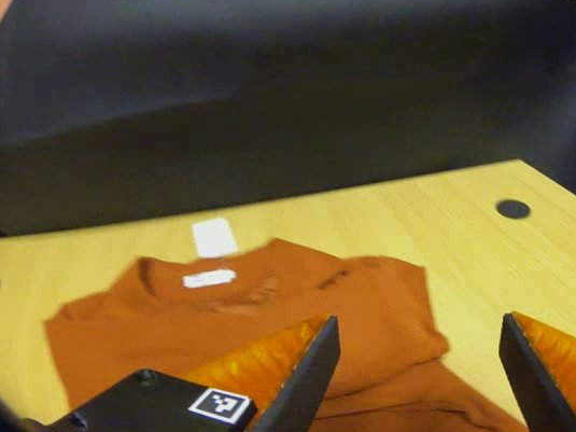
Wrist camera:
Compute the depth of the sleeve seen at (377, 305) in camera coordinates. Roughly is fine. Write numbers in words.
twenty-nine centimetres
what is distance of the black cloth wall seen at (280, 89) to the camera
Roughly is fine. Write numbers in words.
thirty-eight centimetres
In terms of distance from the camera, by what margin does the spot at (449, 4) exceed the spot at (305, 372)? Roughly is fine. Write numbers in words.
twenty-one centimetres
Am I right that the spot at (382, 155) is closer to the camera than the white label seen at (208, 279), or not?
no
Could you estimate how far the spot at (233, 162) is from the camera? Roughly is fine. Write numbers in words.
forty-four centimetres
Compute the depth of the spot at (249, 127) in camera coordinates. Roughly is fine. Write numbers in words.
forty-one centimetres
